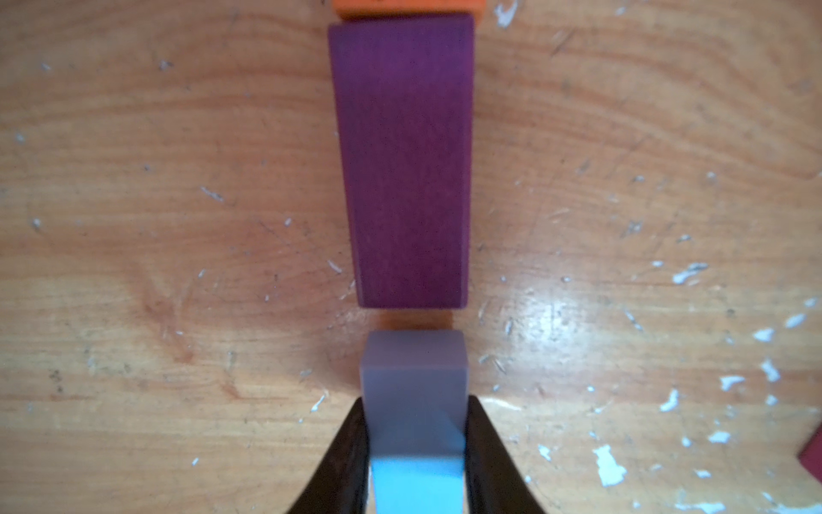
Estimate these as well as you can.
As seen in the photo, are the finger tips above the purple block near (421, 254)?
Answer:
No.
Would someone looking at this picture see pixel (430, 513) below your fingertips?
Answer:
Yes.
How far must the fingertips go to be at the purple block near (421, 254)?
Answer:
56 mm.
